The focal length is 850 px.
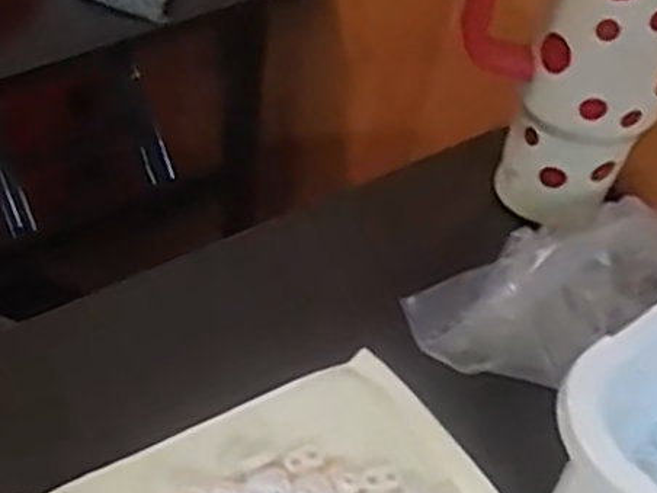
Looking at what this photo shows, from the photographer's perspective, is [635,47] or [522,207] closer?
[635,47]

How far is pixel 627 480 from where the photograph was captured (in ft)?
1.193

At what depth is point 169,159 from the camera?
99.2 centimetres

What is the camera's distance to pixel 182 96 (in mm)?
923

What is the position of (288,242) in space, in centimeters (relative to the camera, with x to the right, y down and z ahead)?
(-2.8, -0.2, 57.9)

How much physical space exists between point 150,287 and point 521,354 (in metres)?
0.230

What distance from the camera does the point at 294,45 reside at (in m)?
0.910

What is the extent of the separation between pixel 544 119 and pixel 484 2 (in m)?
0.085

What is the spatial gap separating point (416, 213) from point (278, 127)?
1.373 feet

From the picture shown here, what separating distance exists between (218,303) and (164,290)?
4.5cm

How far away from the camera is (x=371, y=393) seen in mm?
498

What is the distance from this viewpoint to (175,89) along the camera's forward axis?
2.991 ft

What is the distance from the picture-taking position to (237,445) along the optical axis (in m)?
0.458

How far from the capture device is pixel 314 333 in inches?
23.82

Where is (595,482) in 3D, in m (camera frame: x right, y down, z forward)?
(0.112, 0.101, 0.381)

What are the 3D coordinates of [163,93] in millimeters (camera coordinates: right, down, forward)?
(-177, -162, 910)

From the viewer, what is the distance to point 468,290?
44.5 cm

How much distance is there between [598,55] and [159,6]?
42.4 centimetres
